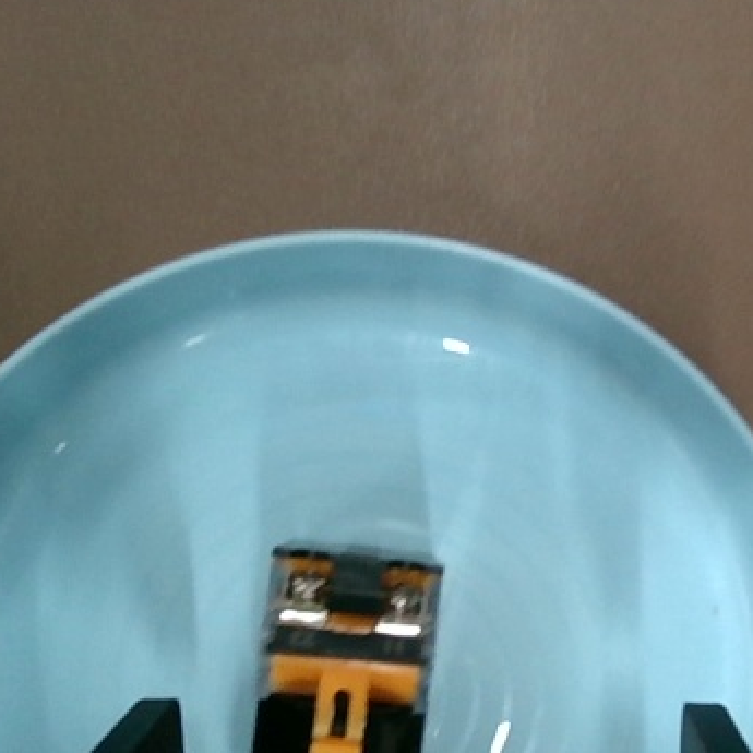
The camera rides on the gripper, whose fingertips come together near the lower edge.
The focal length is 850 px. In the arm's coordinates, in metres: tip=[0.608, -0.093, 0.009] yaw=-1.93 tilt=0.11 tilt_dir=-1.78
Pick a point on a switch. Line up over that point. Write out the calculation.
Switch: pixel (343, 738)
Where the gripper would land: (429, 727)
Error right in the image ≈ -0.015 m
Error up in the image ≈ 0.014 m
Image right, in the arm's axes = (cos(yaw), sin(yaw)) = (cos(-1.93), sin(-1.93)) = (-0.352, -0.936)
Image up, in the arm's axes = (-sin(yaw), cos(yaw)) = (0.936, -0.352)
Move = error right * image right + error up * image up = -0.015 * (-0.352, -0.936) + 0.014 * (0.936, -0.352) = (0.018, 0.009) m
Goal = tip + move = (0.608, -0.093) + (0.018, 0.009) = (0.626, -0.084) m
Distance to move = sqrt(0.018^2 + 0.009^2) = 0.02012 m
Lined up already (within 0.02 m)? 0.02012 >= 0.02, so no
